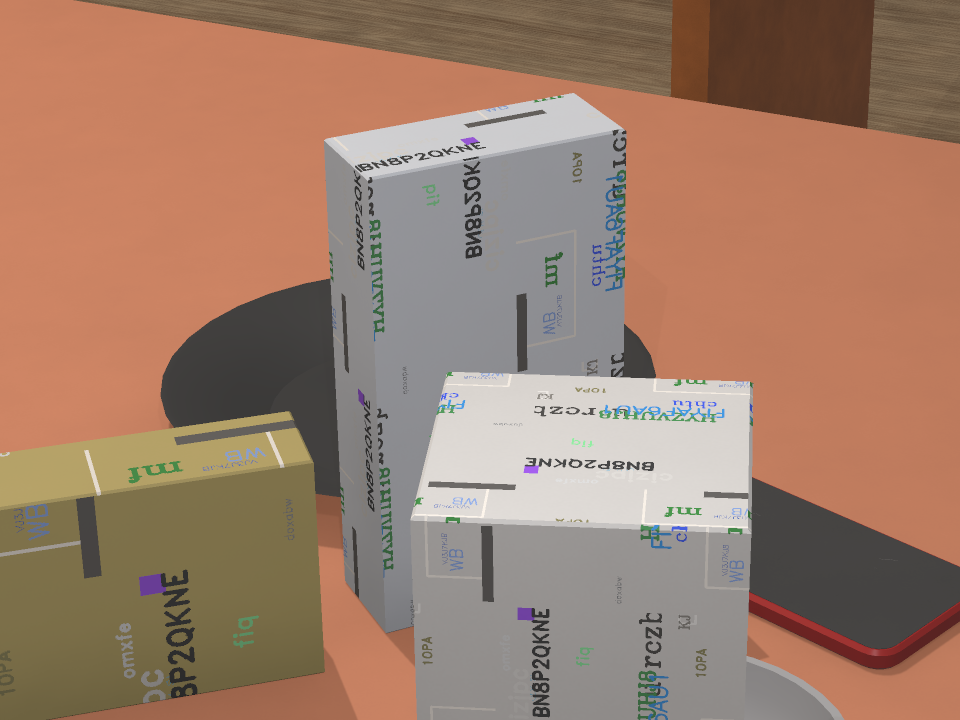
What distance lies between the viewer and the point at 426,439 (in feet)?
2.84

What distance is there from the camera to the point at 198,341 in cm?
106.1

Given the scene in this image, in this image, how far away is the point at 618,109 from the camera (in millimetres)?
1343

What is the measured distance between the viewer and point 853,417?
1.03 metres

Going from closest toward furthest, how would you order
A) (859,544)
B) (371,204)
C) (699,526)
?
(699,526) < (371,204) < (859,544)

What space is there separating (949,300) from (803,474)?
0.18 meters

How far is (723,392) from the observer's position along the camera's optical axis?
0.59 meters

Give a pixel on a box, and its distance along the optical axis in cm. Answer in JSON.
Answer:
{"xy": [460, 291], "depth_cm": 84.7}

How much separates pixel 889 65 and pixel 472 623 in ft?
9.45

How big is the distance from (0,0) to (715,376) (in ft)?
2.09

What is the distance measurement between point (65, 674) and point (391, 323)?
0.530 ft

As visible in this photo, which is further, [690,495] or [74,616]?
[74,616]

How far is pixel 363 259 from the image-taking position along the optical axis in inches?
32.81

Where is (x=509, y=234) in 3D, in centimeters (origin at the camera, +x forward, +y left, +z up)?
(84.6, -1.0, 4.2)

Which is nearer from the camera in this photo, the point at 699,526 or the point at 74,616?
the point at 699,526

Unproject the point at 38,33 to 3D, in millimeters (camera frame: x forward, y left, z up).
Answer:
(1465, 258, 191)

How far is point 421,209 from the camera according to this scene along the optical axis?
0.83 meters

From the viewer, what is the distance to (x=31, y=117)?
134.6cm
